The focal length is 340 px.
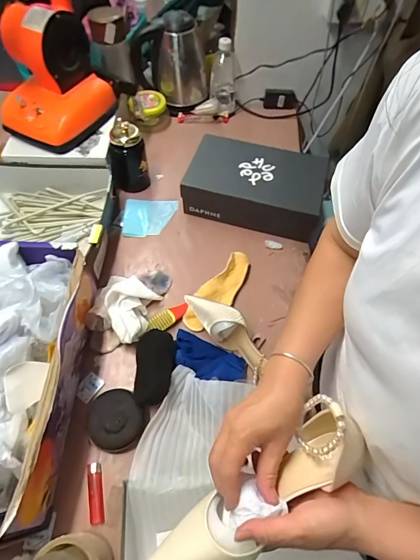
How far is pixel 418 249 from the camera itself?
0.770 feet

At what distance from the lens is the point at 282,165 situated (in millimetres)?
758

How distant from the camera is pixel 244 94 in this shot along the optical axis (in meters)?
1.00

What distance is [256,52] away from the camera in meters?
0.93

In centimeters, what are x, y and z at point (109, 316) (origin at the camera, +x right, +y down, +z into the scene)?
(-18.3, 6.7, 62.5)

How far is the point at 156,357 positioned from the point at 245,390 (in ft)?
0.56

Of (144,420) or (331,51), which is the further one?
(331,51)

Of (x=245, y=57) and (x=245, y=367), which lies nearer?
(x=245, y=367)

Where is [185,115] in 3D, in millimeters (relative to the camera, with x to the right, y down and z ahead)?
(-70, -471, 977)

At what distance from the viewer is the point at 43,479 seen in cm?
47.1

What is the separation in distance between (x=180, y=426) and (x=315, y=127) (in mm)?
875

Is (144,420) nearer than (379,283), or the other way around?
(379,283)

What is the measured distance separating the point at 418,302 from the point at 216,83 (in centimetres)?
93.5

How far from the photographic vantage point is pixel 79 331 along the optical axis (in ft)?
1.88

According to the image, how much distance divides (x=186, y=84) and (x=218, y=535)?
1.05m

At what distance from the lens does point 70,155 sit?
0.73 metres

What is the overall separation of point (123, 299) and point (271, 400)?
0.37 meters

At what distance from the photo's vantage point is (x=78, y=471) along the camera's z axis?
553 mm

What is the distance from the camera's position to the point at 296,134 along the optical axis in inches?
40.53

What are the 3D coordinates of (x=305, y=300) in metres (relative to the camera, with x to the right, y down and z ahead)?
(0.118, 0.025, 0.419)

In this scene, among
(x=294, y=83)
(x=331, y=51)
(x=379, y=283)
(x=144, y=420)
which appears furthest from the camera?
(x=294, y=83)

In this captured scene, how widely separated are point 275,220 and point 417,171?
1.625 feet

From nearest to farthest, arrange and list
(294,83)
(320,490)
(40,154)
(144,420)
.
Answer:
1. (320,490)
2. (144,420)
3. (40,154)
4. (294,83)
